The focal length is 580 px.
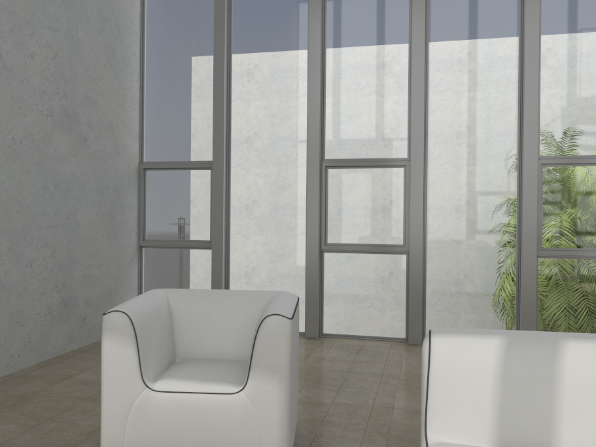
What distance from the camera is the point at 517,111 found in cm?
497

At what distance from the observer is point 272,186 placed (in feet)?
17.9

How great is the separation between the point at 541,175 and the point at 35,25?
164 inches

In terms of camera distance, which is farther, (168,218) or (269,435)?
(168,218)

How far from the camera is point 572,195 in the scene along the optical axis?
4.88 meters

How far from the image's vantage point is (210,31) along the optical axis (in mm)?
5563

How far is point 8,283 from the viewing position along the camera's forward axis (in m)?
3.93

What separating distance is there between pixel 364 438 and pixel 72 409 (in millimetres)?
1647

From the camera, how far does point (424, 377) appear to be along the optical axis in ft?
6.58

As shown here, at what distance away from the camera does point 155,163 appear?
5.67 meters

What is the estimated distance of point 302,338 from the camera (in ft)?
17.2

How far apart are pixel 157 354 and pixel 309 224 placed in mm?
2784

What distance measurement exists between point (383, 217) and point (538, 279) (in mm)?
1388

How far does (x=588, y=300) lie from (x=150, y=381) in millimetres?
3850

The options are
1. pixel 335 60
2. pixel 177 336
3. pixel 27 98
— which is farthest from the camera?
pixel 335 60

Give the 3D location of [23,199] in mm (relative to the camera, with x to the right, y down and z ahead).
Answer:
(-1945, -172, 4067)

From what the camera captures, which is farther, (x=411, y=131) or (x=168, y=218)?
(x=168, y=218)

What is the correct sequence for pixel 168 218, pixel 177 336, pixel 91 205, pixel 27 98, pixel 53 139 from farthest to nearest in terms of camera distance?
1. pixel 168 218
2. pixel 91 205
3. pixel 53 139
4. pixel 27 98
5. pixel 177 336

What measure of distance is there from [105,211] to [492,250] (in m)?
3.39

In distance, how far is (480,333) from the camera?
205cm

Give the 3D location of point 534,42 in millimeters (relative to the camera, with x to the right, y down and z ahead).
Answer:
(1950, -1488, 4817)

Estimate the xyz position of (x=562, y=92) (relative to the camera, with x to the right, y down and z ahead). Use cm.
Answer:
(221, -109, 488)

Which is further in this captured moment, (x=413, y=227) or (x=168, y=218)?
(x=168, y=218)
